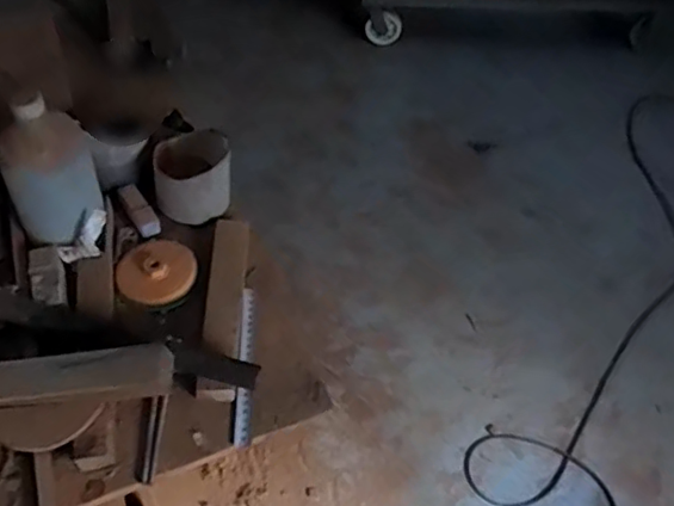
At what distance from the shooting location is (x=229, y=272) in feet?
2.68

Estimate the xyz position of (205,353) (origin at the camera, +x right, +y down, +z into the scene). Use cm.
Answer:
(-14.2, 10.9, 75.1)

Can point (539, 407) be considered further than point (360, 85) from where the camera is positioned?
No

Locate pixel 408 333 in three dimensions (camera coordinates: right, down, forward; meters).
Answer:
(0.168, 0.189, 1.644)

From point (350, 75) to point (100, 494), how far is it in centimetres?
178.4

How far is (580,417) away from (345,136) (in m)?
1.02

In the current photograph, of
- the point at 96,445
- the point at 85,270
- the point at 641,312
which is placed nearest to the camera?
the point at 96,445

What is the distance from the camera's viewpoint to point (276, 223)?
1.72 meters

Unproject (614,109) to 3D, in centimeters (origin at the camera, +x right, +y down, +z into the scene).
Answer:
(89.6, -46.4, 227.3)

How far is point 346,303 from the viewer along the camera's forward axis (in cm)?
165.5

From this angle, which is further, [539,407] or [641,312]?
[641,312]

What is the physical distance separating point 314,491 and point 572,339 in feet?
2.34

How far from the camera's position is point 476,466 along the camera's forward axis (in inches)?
56.27

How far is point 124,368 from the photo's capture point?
665mm

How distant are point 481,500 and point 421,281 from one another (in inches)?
22.65

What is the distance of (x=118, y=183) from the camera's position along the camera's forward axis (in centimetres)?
88.1

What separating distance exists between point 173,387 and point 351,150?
1.42m

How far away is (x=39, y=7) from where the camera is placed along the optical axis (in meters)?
0.96

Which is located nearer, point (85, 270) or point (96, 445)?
point (96, 445)

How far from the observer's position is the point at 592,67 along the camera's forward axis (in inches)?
93.26

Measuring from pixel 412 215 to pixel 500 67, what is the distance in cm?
73.6

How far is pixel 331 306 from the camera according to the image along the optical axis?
163.4 cm

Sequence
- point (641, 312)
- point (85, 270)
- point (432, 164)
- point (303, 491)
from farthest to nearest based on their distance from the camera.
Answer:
point (432, 164) → point (641, 312) → point (303, 491) → point (85, 270)
